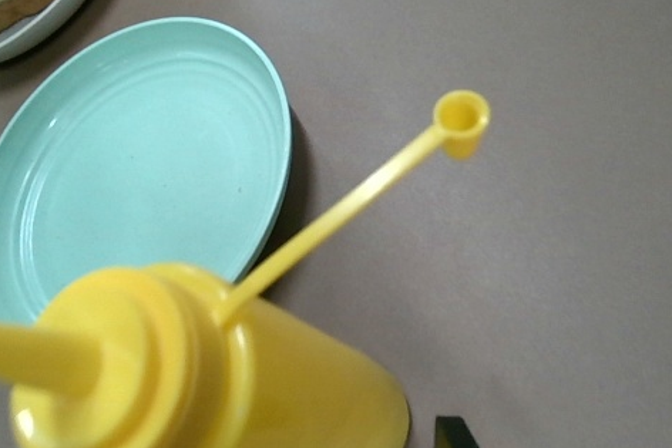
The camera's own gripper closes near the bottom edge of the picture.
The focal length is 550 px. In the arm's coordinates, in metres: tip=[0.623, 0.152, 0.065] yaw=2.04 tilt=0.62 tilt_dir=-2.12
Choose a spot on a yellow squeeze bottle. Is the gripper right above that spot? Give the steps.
Yellow squeeze bottle: pixel (211, 394)
Where the gripper would land: (277, 427)
Error right in the picture ≈ 0.022 m (as if seen from straight overhead; perspective puts the point's pixel left of the landing spot)
Error up in the picture ≈ 0.001 m
Picture right, in the arm's axes = (cos(yaw), sin(yaw)) = (cos(2.04), sin(2.04)) = (-0.452, 0.892)
Picture up, in the arm's axes = (-sin(yaw), cos(yaw)) = (-0.892, -0.452)
Move = error right * picture right + error up * picture up = 0.022 * (-0.452, 0.892) + 0.001 * (-0.892, -0.452) = (-0.011, 0.019) m
Goal = tip + move = (0.623, 0.152) + (-0.011, 0.019) = (0.612, 0.171) m
Distance to move = sqrt((-0.011)^2 + 0.019^2) = 0.022 m
Lined up (within 0.02 m)? 0.022 >= 0.02, so no
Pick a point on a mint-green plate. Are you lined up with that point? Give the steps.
Mint-green plate: pixel (126, 168)
Where the gripper would land: (277, 427)
Error right in the picture ≈ -0.122 m
Error up in the picture ≈ 0.145 m
Picture right, in the arm's axes = (cos(yaw), sin(yaw)) = (cos(2.04), sin(2.04)) = (-0.452, 0.892)
Picture up, in the arm's axes = (-sin(yaw), cos(yaw)) = (-0.892, -0.452)
Move = error right * picture right + error up * picture up = -0.122 * (-0.452, 0.892) + 0.145 * (-0.892, -0.452) = (-0.074, -0.174) m
Goal = tip + move = (0.623, 0.152) + (-0.074, -0.174) = (0.549, -0.022) m
Distance to move = sqrt((-0.074)^2 + (-0.174)^2) = 0.189 m
Lined up (within 0.02 m)? 0.189 >= 0.02, so no
